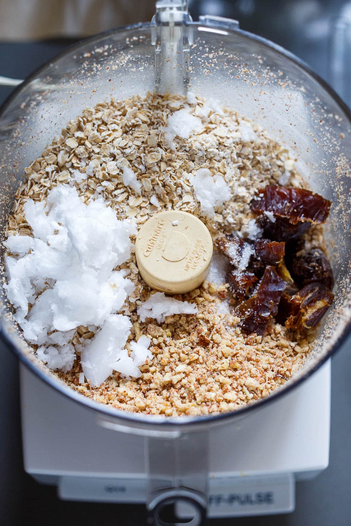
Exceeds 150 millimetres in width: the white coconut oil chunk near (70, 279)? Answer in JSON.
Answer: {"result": false}
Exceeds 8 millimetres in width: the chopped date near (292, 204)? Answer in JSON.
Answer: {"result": true}
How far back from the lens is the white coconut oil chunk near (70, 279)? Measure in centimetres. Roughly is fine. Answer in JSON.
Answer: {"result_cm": 39}
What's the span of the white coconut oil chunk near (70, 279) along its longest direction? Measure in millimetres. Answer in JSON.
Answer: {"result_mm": 108}
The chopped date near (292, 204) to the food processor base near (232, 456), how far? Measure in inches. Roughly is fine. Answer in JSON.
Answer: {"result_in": 6}
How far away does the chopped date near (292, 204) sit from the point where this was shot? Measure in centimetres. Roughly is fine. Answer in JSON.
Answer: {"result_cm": 43}
